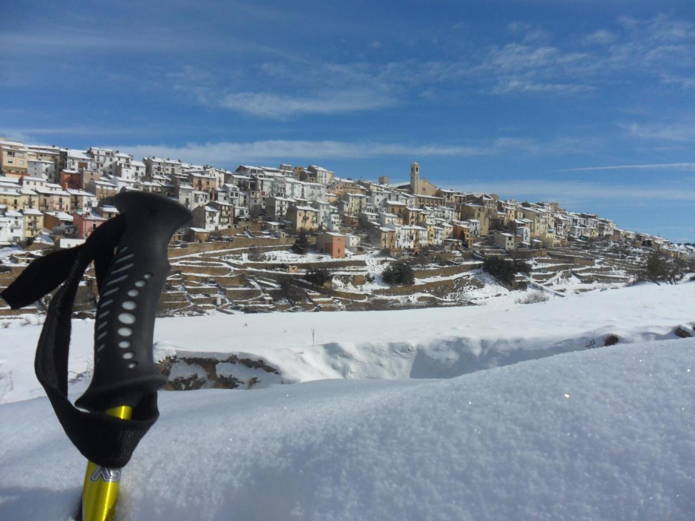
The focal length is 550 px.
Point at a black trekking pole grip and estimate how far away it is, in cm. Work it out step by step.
Pixel: (131, 302)
Endpoints: (113, 406), (154, 194)
Span in the image = √((154 − 113)² + (406 − 194)²) = 216 px
Physical span ≈ 14.5 cm
Depth = focal length × physical span / span in the image = 550 × 14.5 / 216 = 36.9 cm
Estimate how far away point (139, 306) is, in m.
0.36
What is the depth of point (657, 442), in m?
0.34
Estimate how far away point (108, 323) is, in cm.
36.3
